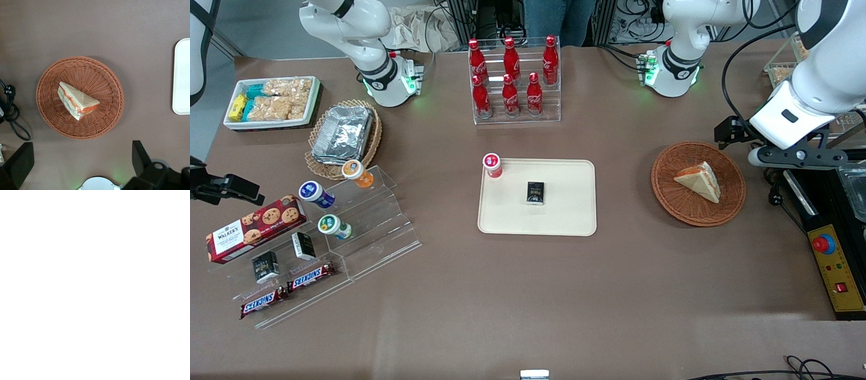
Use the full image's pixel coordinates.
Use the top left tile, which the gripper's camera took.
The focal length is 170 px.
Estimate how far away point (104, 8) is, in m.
0.528
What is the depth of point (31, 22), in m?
0.548
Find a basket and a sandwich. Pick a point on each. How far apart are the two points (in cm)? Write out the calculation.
Basket: at (108, 120), depth: about 59.5 cm
Sandwich: at (77, 99), depth: about 50.7 cm
Difference in the image plane: about 12.3 cm
Depth difference = 59.5 - 50.7 = 8.8 cm
Total distance = sqrt(difference in the image plane^2 + depth difference^2) = sqrt(12.3^2 + 8.8^2) = 15.1 cm
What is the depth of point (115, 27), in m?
0.542
